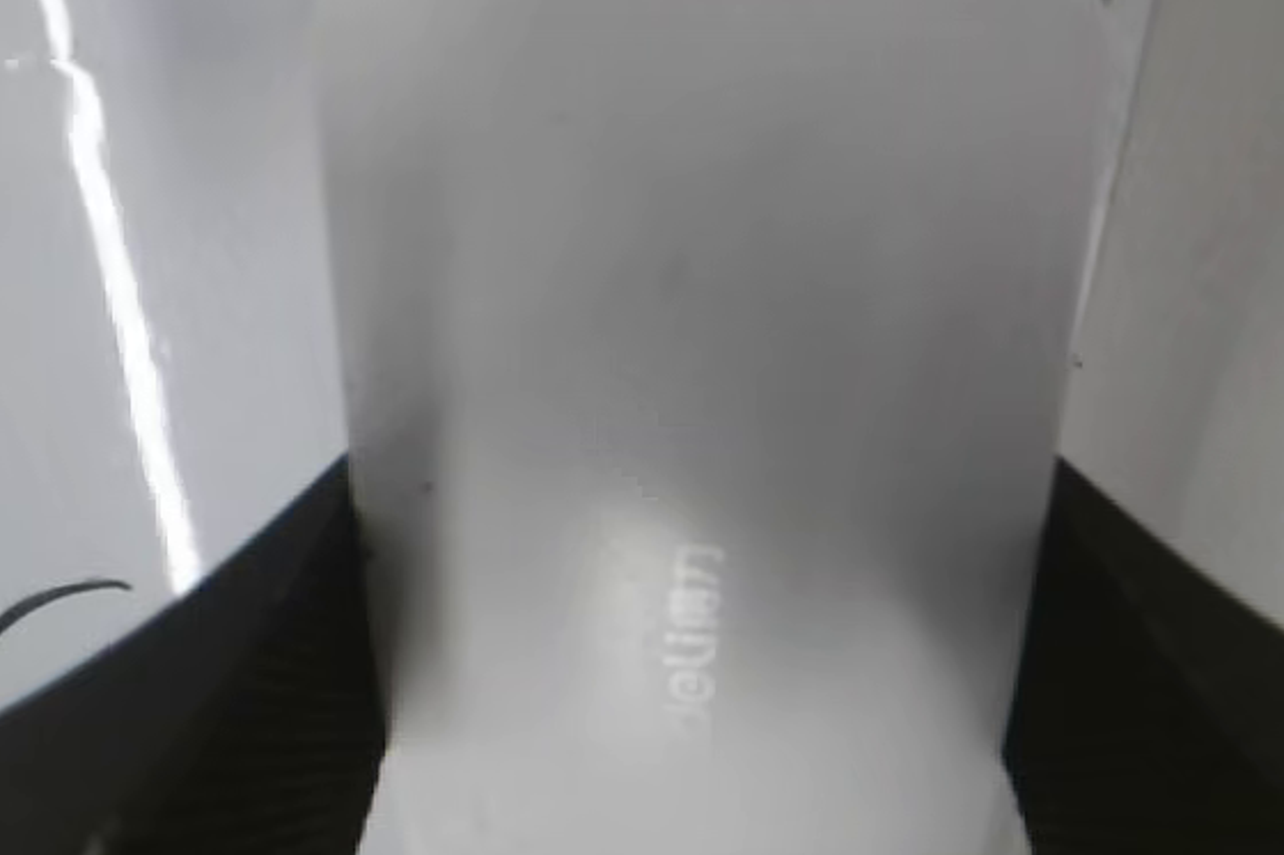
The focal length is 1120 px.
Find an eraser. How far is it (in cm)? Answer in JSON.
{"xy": [698, 223], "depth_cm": 9.1}
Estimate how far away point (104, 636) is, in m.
0.167
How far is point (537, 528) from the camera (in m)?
0.101
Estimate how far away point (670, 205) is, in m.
0.091
